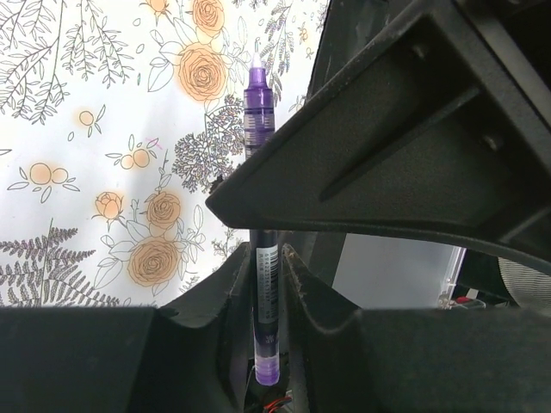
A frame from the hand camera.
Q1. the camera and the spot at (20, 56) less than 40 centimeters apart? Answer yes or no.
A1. yes

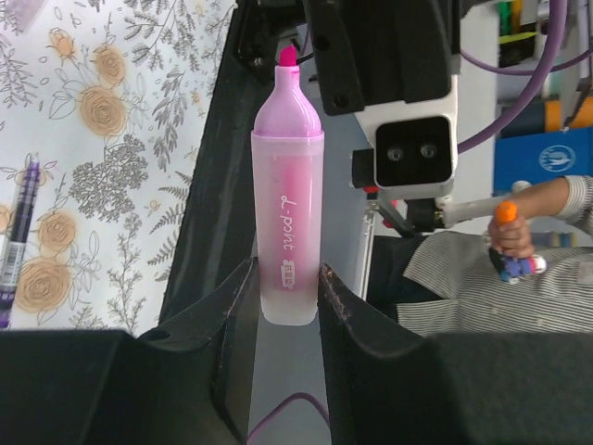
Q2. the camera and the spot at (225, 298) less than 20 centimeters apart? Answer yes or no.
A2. yes

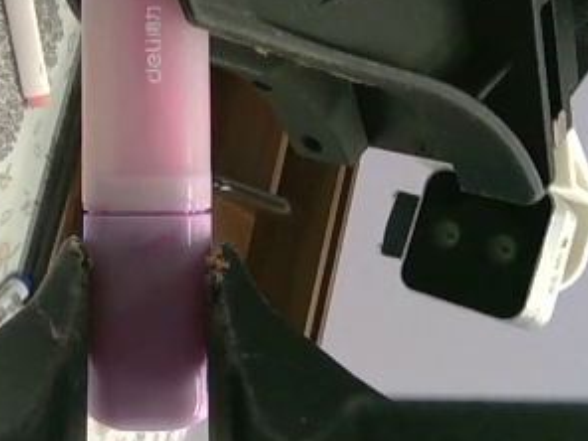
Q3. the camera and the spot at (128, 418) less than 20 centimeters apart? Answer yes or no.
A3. yes

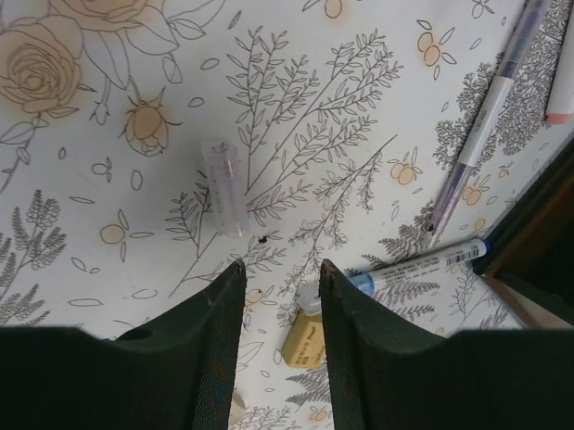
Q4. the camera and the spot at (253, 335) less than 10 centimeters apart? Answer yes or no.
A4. no

